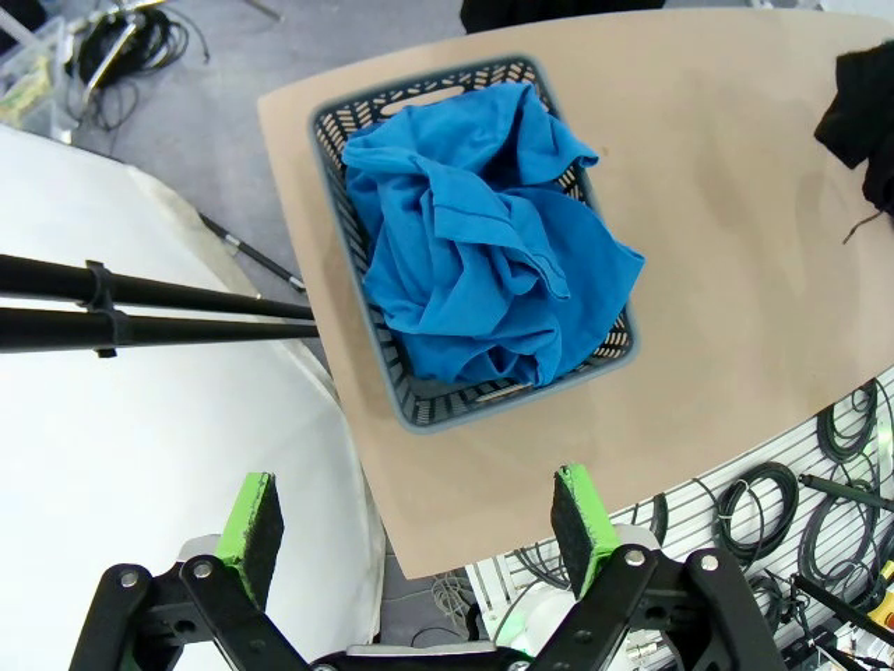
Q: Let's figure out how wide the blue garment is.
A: Approx. 201 millimeters
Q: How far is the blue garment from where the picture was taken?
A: Approx. 337 millimeters
